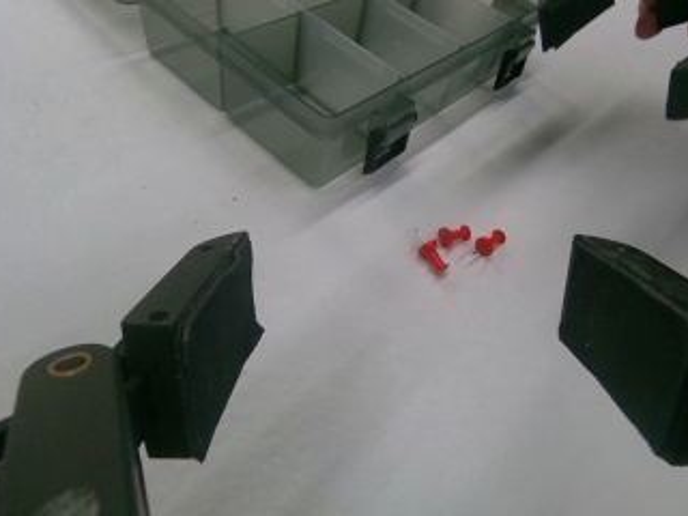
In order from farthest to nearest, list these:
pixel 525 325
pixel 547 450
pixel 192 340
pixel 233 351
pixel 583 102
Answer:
pixel 583 102, pixel 525 325, pixel 547 450, pixel 233 351, pixel 192 340

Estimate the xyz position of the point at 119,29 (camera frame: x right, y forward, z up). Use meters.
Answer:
(-0.121, 0.254, 0.123)

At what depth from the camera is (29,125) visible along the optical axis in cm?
20.5

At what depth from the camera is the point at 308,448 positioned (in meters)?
0.146

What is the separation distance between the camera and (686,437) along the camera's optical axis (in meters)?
0.060

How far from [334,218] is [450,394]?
87 millimetres

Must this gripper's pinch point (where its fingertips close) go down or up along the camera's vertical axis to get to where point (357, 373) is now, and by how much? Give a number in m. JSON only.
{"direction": "down", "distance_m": 0.038}

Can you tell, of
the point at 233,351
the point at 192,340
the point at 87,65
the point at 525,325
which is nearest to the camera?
the point at 192,340

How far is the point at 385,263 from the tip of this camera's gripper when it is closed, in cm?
8.1

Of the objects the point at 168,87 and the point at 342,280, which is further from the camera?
the point at 168,87

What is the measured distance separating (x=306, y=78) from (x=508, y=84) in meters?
0.132

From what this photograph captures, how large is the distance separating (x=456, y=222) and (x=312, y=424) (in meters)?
0.112

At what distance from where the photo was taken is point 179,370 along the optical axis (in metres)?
0.070

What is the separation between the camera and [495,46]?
243 mm

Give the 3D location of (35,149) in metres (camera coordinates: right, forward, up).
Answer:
(-0.128, 0.198, 0.045)

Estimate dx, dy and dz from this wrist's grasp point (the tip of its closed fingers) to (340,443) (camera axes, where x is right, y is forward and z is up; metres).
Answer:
(-0.015, 0.037, -0.057)

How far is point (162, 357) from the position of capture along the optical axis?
2.76 inches

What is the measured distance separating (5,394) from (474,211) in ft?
0.623

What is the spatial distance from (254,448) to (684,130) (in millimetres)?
322

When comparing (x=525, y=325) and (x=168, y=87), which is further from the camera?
(x=168, y=87)

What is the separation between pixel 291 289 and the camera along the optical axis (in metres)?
0.179

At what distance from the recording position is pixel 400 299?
0.183 metres

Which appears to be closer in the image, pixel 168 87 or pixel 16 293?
pixel 16 293

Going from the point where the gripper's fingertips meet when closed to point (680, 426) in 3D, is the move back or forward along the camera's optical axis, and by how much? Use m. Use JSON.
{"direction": "back", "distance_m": 0.052}

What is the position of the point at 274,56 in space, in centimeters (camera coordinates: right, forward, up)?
(-3.3, 22.3, 9.6)

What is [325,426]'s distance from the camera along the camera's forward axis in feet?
0.495

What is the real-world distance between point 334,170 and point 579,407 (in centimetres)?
13.6
